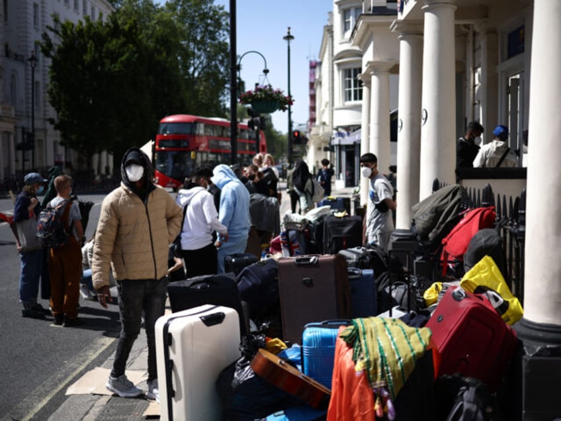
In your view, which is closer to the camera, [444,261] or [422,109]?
[444,261]

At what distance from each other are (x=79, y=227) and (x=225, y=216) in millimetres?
1846

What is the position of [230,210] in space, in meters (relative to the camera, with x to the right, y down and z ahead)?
(-0.56, 0.00, 8.26)

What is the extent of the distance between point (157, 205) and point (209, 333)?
1578 millimetres

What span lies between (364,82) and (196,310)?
1564cm

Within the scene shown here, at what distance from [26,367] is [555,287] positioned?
4.92 m

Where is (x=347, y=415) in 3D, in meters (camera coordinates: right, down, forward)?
(0.36, 1.11, 3.97)

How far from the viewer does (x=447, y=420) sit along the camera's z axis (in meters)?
3.81

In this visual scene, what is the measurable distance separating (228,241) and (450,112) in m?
3.55

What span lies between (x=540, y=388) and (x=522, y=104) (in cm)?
959

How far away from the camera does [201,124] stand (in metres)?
41.1

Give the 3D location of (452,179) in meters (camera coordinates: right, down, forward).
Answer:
(2.27, -0.41, 9.71)

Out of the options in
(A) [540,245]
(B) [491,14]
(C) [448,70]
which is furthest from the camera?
(B) [491,14]

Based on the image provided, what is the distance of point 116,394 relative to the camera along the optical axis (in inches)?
236

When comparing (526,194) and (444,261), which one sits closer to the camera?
(526,194)

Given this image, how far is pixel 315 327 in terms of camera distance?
4.76 metres

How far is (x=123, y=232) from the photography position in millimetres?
5777

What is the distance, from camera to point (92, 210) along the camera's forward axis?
28.2m

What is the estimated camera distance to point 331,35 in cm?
6956

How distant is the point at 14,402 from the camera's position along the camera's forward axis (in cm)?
598

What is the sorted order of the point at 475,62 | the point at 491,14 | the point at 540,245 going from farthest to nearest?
the point at 475,62 → the point at 491,14 → the point at 540,245

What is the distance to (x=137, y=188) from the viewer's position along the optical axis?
5.83 m

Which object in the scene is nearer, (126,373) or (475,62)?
(126,373)
